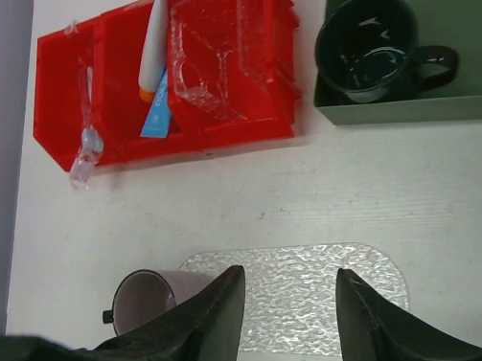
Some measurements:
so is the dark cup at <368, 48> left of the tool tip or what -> No.
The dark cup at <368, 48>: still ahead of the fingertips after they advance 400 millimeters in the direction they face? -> No.
